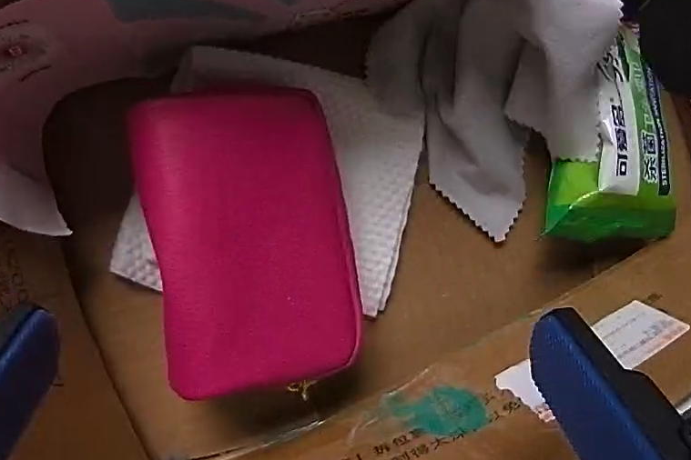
With x increasing toward the image's left edge, which of the pink pouch or the green wipes pack has the larger x?
a. the pink pouch b. the green wipes pack
Answer: a. the pink pouch
Starting at the pink pouch in the picture, which horizontal direction leads away from the green wipes pack, left or right?
a. right b. left
Answer: b. left
